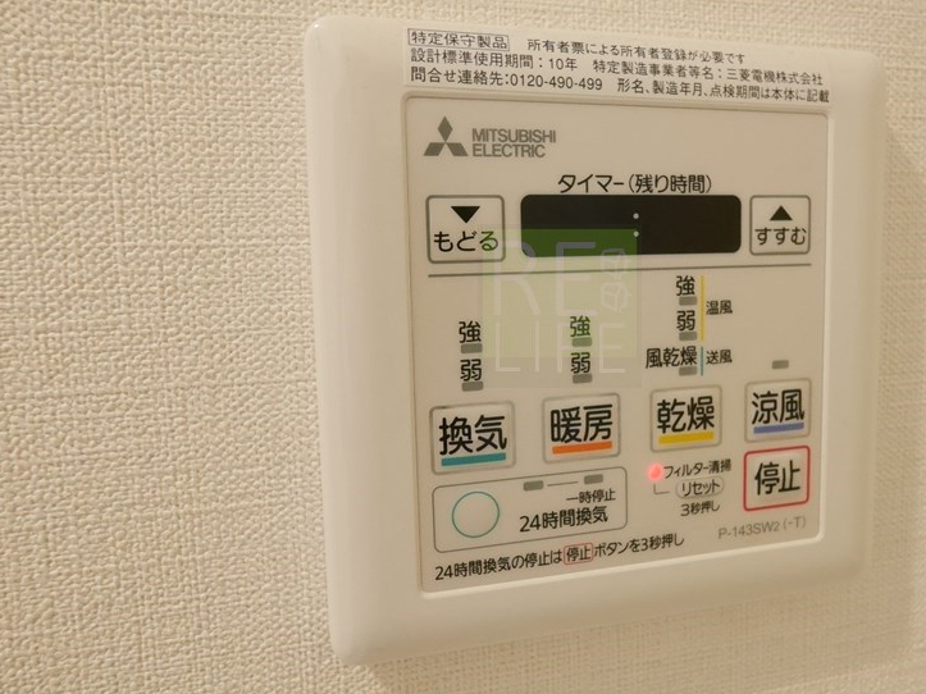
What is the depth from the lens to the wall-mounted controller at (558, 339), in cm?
13.5
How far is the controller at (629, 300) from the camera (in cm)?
13.5
